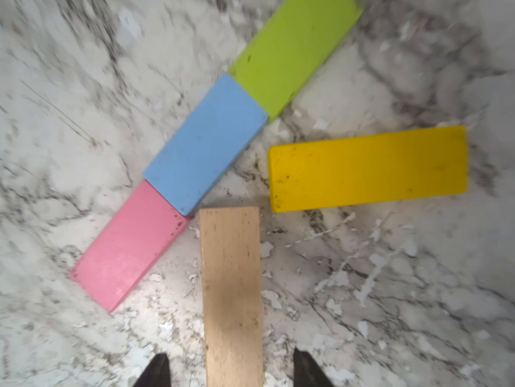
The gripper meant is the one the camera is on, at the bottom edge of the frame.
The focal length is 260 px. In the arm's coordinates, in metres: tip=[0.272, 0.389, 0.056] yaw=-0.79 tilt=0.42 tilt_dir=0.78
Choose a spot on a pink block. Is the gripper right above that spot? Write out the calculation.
Pink block: at (130, 250)
Spot straight below the gripper: (226, 329)
Offset right in the image ≈ -0.047 m
Offset up in the image ≈ 0.037 m
Image right, in the arm's axes = (cos(yaw), sin(yaw)) = (cos(-0.79), sin(-0.79)) = (0.704, -0.710)
Image up, in the arm's axes = (-sin(yaw), cos(yaw)) = (0.710, 0.704)
Move = offset right × image right + offset up × image up = -0.047 × (0.704, -0.710) + 0.037 × (0.710, 0.704) = (-0.007, 0.059) m
Target = tip + move = (0.272, 0.389) + (-0.007, 0.059) = (0.265, 0.448) m
Distance to move = √((-0.007)² + 0.059²) = 0.059 m
Lined up (within 0.02 m)? 0.059 ≥ 0.02, so no
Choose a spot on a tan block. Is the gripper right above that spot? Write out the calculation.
Tan block: at (231, 298)
Spot straight below the gripper: (226, 329)
Offset right in the image ≈ 0.003 m
Offset up in the image ≈ 0.016 m
Image right, in the arm's axes = (cos(yaw), sin(yaw)) = (cos(-0.79), sin(-0.79)) = (0.704, -0.710)
Image up, in the arm's axes = (-sin(yaw), cos(yaw)) = (0.710, 0.704)
Move = offset right × image right + offset up × image up = 0.003 × (0.704, -0.710) + 0.016 × (0.710, 0.704) = (0.013, 0.009) m
Target = tip + move = (0.272, 0.389) + (0.013, 0.009) = (0.285, 0.398) m
Distance to move = √(0.013² + 0.009²) = 0.016 m
Lined up (within 0.02 m)? 0.016 < 0.02, so yes
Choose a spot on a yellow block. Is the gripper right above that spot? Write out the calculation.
Yellow block: at (368, 168)
Spot straight below the gripper: (226, 329)
Offset right in the image ≈ 0.066 m
Offset up in the image ≈ 0.074 m
Image right, in the arm's axes = (cos(yaw), sin(yaw)) = (cos(-0.79), sin(-0.79)) = (0.704, -0.710)
Image up, in the arm's axes = (-sin(yaw), cos(yaw)) = (0.710, 0.704)
Move = offset right × image right + offset up × image up = 0.066 × (0.704, -0.710) + 0.074 × (0.710, 0.704) = (0.099, 0.005) m
Target = tip + move = (0.272, 0.389) + (0.099, 0.005) = (0.371, 0.394) m
Distance to move = √(0.099² + 0.005²) = 0.099 m
Lined up (within 0.02 m)? 0.099 ≥ 0.02, so no
